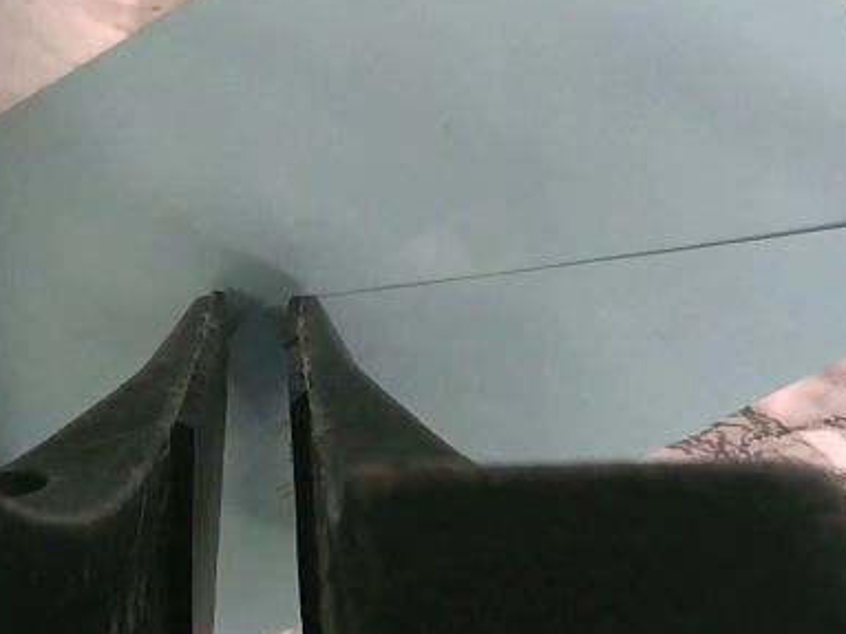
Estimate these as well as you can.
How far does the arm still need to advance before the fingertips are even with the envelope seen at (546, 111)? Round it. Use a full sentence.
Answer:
Depth-wise, along the approach, the envelope seen at (546, 111) lies in front of the fingers by 1 in.
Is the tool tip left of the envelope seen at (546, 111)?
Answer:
yes
